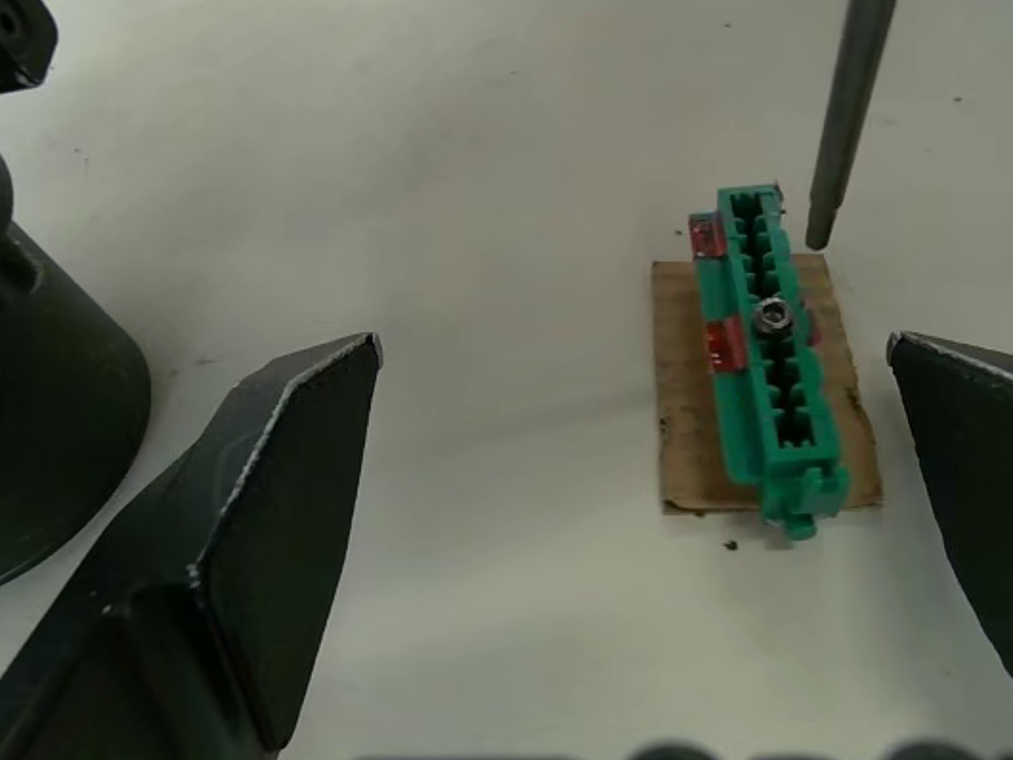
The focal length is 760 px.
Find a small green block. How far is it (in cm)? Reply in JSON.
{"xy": [776, 358], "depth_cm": 9.2}
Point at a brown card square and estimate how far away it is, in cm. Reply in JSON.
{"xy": [687, 426], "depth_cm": 9.8}
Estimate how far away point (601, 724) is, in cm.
8.1
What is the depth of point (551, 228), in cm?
12.3
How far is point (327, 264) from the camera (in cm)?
12.2
